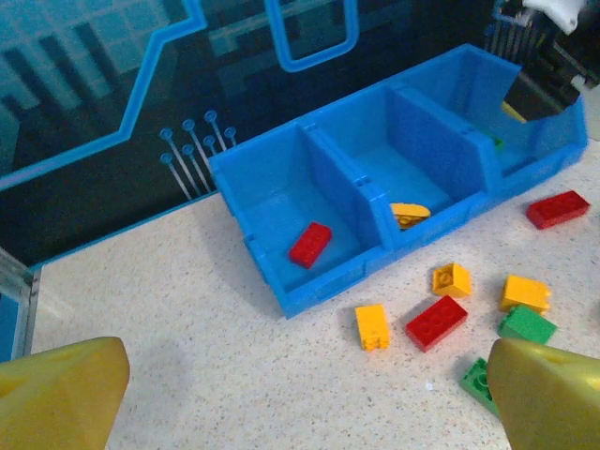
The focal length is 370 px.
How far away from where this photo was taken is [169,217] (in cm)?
62.3

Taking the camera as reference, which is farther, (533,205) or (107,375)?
(533,205)

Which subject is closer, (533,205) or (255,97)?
(533,205)

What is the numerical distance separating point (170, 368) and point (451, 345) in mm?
335

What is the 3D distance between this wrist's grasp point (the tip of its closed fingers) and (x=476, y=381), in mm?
341

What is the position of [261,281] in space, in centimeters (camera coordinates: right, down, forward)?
(-5.4, 7.9, 50.5)

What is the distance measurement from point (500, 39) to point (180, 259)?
69.7cm

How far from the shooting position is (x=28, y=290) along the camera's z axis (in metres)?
0.599

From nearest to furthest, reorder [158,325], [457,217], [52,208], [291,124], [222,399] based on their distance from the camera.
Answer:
[222,399] → [457,217] → [158,325] → [291,124] → [52,208]

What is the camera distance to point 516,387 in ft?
0.267

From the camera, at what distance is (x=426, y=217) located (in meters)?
0.482

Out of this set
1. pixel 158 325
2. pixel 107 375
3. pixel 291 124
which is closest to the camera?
pixel 107 375

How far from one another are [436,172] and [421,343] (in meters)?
0.263

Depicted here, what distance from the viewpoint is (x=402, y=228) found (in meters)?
0.506

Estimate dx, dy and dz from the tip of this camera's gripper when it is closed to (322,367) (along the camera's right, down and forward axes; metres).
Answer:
(0.024, 0.129, 0.322)

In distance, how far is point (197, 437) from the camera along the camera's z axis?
0.392 m

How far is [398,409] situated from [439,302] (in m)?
0.123

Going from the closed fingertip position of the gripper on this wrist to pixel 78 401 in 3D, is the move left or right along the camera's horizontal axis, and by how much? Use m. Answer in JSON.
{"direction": "left", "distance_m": 0.047}

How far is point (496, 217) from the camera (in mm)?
499

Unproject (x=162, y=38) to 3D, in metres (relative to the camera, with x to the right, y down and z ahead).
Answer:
(-0.180, -0.244, 0.475)

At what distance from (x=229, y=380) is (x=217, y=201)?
30.5cm

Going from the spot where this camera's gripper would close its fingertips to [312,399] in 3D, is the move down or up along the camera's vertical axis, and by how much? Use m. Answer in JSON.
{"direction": "down", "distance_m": 0.157}

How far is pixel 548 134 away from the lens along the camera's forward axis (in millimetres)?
513

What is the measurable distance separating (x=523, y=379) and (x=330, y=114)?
50.8 centimetres

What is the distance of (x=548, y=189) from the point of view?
0.512 m

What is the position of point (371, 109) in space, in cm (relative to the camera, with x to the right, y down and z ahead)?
(11.3, -18.1, 57.1)

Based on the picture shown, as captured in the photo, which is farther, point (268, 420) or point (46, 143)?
point (46, 143)
